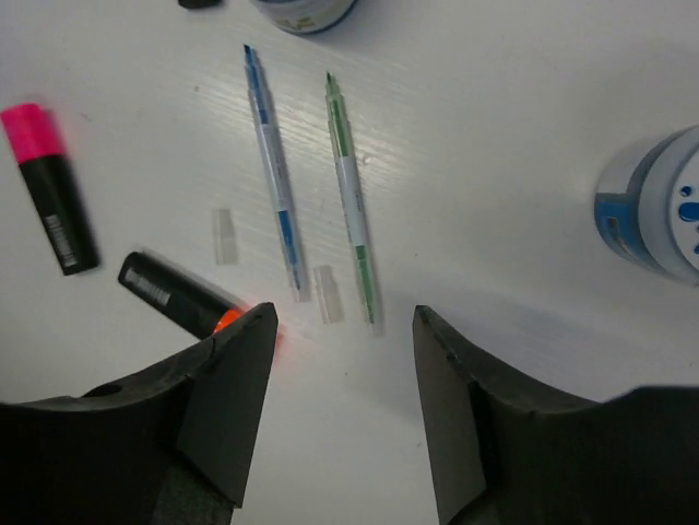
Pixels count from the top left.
How far away does the spot at pixel column 333, row 95 sit from the point where this was shot?
=> approx. 230 millimetres
I want the one farther from the camera, the spot at pixel column 350, row 187 or the spot at pixel column 59, row 334.
=> the spot at pixel column 59, row 334
For the spot at pixel column 27, row 385 and the spot at pixel column 564, row 194, how much farther from the camera is the first?
=> approx. 83 millimetres
depth of the spot at pixel column 525, row 286
=> approx. 228 millimetres
